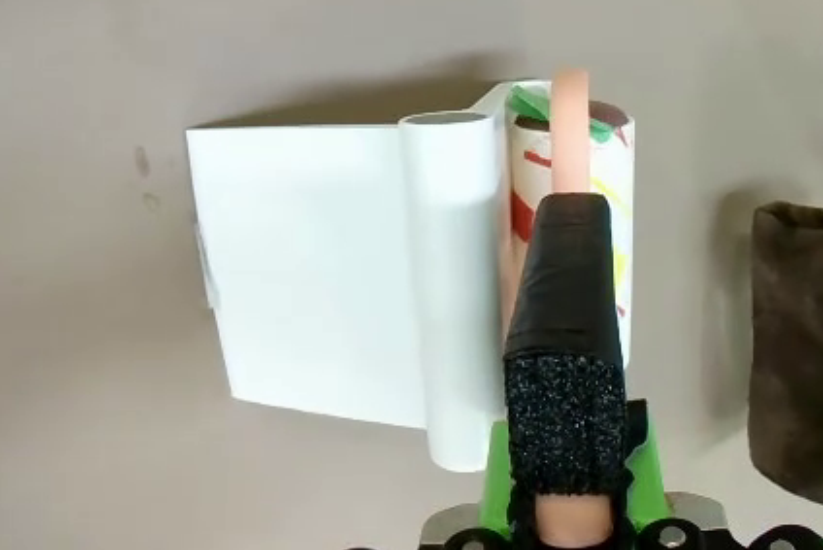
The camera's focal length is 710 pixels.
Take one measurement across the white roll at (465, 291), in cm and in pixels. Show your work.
Physical size ≈ 2.4 cm
Edges: (414, 295), (499, 289)
Apparent size = √((499 - 414)² + (295 - 289)²) = 85 px
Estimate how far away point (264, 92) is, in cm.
23.5
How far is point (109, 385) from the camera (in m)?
0.226
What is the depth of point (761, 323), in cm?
37.2
